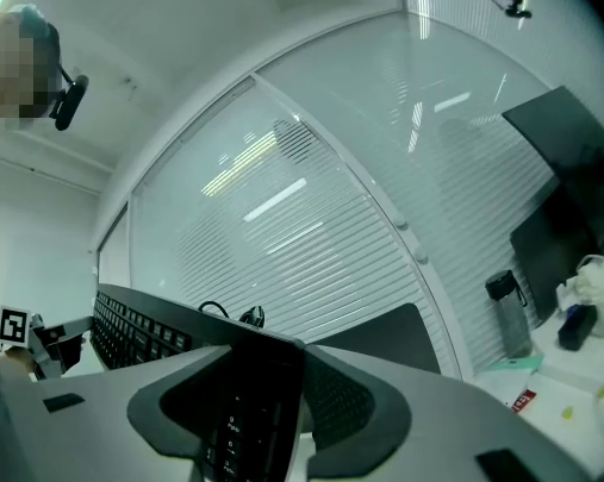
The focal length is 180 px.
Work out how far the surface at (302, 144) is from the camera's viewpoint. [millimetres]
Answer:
607 mm from the camera.
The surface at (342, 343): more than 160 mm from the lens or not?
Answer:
Yes
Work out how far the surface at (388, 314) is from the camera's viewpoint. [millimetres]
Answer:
358 mm, roughly.
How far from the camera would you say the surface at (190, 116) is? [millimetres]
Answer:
The camera is 931 mm from the surface at (190, 116).
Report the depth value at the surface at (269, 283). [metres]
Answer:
It's about 0.501 m away.
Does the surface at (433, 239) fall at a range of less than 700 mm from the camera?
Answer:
Yes
